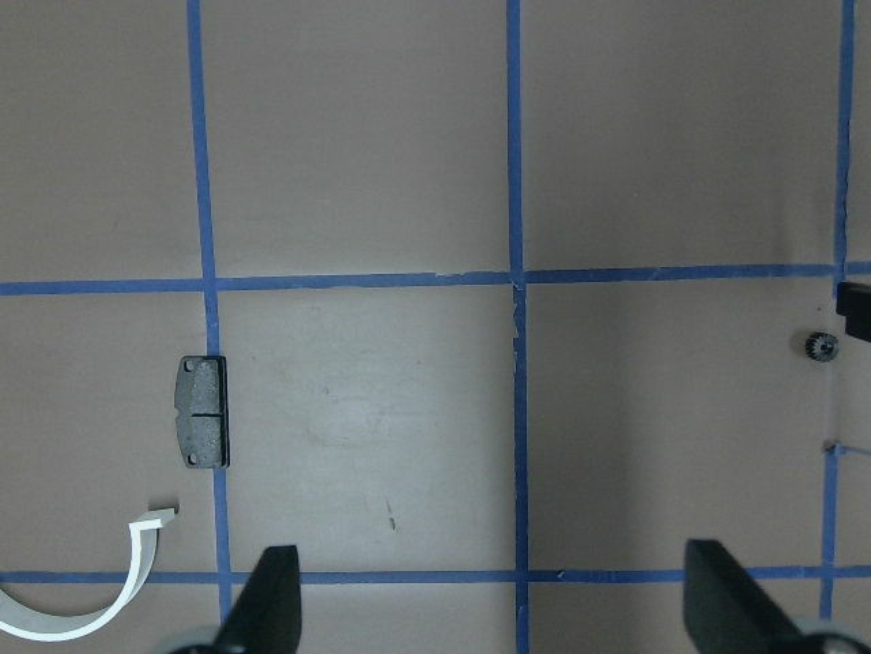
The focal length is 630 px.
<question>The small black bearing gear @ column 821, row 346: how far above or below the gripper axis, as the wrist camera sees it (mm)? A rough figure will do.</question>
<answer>8mm up</answer>
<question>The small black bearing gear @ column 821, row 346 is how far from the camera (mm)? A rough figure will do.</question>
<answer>approximately 480mm</answer>
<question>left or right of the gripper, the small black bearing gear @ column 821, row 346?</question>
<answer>right</answer>
